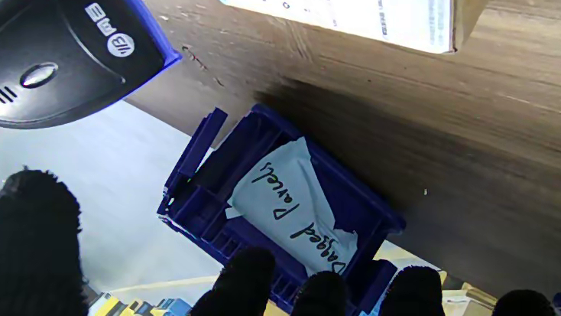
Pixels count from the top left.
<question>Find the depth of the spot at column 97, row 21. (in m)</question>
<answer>0.173 m</answer>
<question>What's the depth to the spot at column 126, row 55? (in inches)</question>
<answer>7.2 in</answer>
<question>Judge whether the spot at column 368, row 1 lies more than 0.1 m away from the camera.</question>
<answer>yes</answer>
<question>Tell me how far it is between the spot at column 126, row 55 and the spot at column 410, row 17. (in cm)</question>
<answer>11.9 cm</answer>
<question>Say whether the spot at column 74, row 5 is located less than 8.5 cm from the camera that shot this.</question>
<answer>no</answer>
